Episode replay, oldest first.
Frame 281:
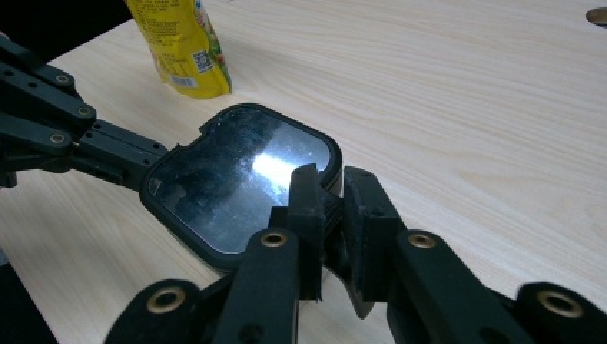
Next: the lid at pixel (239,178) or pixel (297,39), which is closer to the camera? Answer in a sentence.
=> The lid at pixel (239,178) is in front.
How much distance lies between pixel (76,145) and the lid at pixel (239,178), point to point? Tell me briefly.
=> Somewhere around 8.9 cm.
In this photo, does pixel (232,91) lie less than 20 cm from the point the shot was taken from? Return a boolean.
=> False
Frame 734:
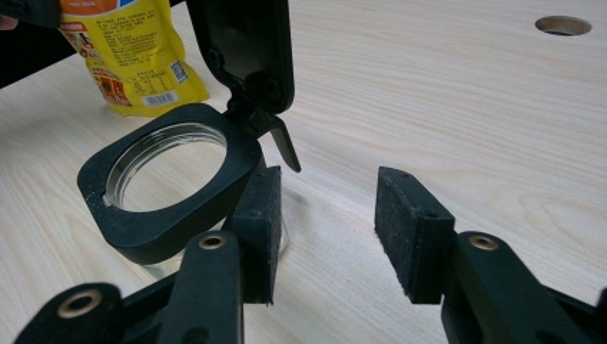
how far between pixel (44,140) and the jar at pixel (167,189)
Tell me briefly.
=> approx 17.5 cm
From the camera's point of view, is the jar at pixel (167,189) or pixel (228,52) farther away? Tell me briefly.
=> The jar at pixel (167,189).
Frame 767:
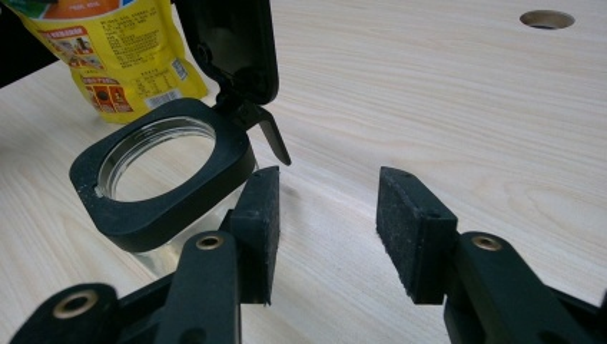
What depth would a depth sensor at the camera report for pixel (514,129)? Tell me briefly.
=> Approximately 23.9 cm.
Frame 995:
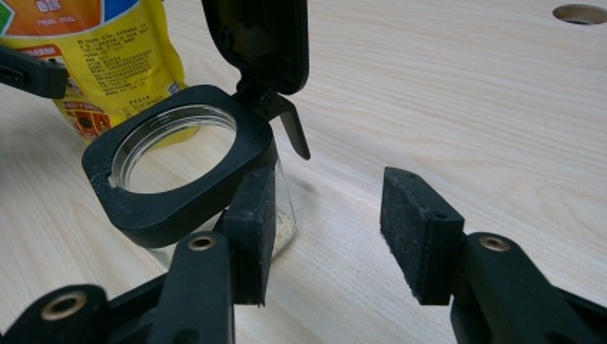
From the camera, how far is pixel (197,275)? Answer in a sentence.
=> I'd estimate 5.9 cm.
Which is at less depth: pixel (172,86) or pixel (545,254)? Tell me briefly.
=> Pixel (545,254), by the look of it.
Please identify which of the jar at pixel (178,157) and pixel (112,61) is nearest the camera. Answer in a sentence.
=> It looks like pixel (112,61) is nearer.
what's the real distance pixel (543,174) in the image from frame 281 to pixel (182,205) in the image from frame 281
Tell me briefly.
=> roughly 23.8 cm
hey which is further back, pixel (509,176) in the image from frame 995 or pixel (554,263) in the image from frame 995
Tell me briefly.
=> Pixel (509,176) in the image from frame 995, by depth.
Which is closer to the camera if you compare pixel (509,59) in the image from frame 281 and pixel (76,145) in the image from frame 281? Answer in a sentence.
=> Pixel (76,145) in the image from frame 281 is nearer the lens.
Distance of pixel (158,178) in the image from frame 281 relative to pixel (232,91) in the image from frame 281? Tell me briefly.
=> About 21.8 cm.
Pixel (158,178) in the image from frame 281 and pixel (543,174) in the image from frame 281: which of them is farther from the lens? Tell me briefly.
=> Looks like pixel (543,174) in the image from frame 281.
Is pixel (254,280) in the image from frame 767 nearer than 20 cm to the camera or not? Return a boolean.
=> True
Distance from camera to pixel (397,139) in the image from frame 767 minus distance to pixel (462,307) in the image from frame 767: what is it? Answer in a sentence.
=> Pixel (397,139) in the image from frame 767 sits 18.1 cm further back.
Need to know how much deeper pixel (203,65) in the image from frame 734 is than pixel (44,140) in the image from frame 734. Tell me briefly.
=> 6.6 cm more distance.
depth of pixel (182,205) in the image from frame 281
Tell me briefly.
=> Somewhere near 10.5 cm.
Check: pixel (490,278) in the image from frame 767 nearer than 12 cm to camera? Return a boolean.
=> True
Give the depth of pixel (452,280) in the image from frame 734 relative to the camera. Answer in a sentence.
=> It's roughly 7.0 cm from the lens.
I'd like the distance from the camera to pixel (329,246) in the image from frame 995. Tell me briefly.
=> Roughly 18.8 cm from the viewpoint.
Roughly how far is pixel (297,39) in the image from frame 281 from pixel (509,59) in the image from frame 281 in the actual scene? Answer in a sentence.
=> My estimate is 22.3 cm.
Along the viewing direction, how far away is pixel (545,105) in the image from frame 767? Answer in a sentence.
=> That's 25.3 cm.
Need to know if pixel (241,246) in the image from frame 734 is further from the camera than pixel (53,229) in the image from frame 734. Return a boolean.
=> False
